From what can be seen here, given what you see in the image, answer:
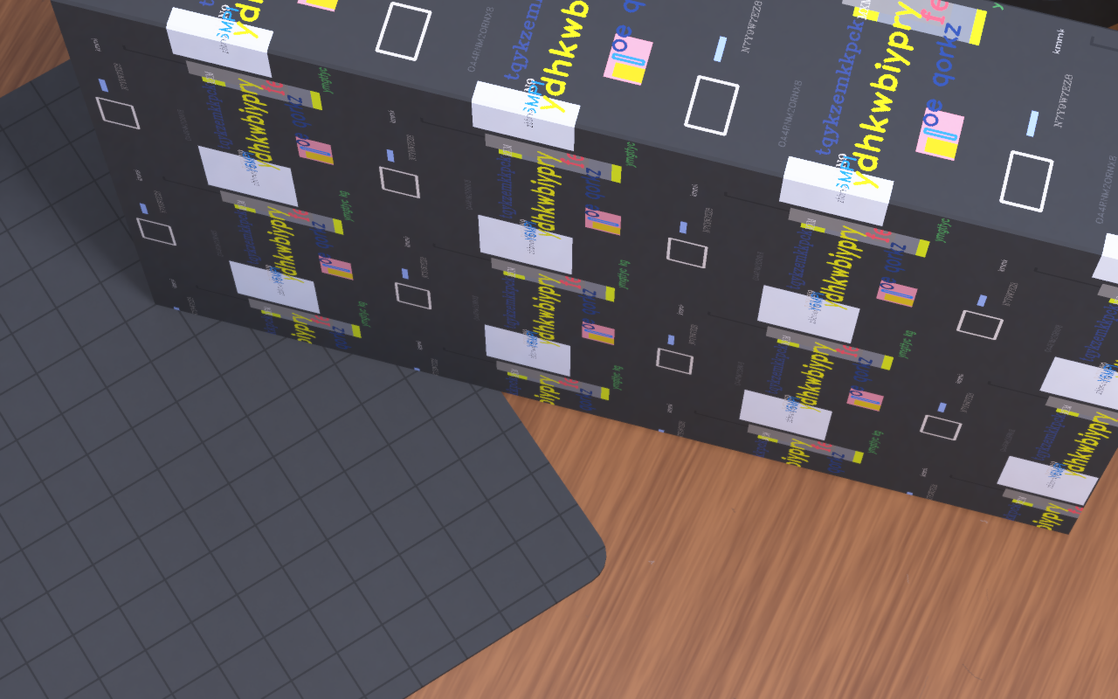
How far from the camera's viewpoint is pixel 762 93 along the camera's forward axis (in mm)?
679

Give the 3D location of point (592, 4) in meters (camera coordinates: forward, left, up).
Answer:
(0.687, -0.008, 0.085)

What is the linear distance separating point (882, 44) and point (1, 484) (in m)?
0.32

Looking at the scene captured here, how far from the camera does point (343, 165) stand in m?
0.73

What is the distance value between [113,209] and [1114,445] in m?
0.32

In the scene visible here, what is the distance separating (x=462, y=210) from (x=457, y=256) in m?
0.03

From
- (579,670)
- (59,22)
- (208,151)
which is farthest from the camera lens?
(579,670)

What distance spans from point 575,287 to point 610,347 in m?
0.04

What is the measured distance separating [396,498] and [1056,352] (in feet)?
0.73

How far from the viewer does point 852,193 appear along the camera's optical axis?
670 mm

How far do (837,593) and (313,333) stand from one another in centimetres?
17.8

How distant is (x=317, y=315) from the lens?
0.84 m

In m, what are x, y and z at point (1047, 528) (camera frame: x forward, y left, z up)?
(0.844, -0.147, -0.054)

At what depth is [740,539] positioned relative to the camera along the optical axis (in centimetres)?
84.6

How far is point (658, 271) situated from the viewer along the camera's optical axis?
29.25 inches

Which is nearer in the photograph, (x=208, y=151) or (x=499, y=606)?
(x=208, y=151)

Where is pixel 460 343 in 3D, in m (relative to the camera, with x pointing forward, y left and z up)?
(0.832, 0.029, 0.002)

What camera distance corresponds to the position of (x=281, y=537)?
2.769 feet

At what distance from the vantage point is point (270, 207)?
77.4 centimetres

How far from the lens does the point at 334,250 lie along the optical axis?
790 millimetres

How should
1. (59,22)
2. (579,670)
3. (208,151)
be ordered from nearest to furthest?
(59,22)
(208,151)
(579,670)

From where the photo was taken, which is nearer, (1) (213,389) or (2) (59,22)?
(2) (59,22)
